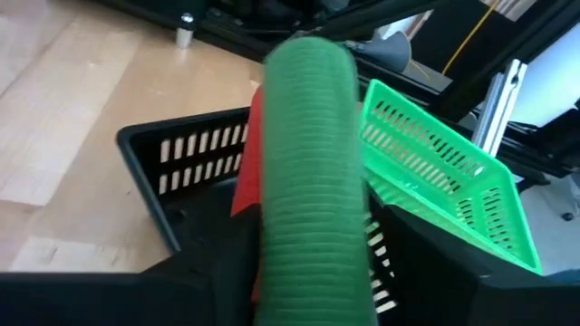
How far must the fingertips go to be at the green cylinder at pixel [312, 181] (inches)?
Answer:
About 0.9 inches.
